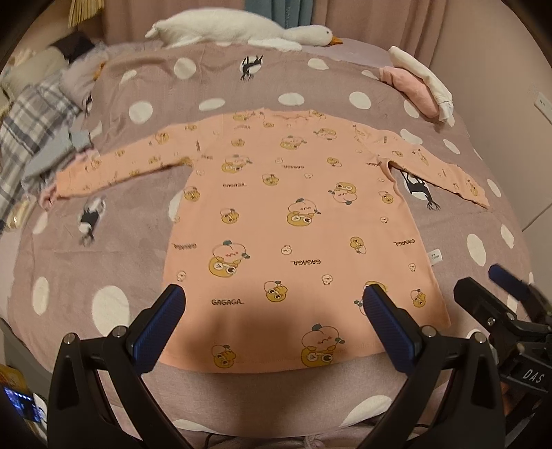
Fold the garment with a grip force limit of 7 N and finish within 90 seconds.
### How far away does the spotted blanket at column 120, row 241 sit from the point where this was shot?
roughly 24.0 cm

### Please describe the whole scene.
A peach long-sleeved shirt with cartoon prints is spread out on a brownish bed cover with pale spots. A white plush toy lies at the far end, with curtains behind it and a plaid cloth off to the left. Black and blue gripper parts show at the bottom and right.

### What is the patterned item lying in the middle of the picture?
A long-sleeved shirt

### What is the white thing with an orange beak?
A goose plush toy

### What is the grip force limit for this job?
The grip force limit is 7 N.

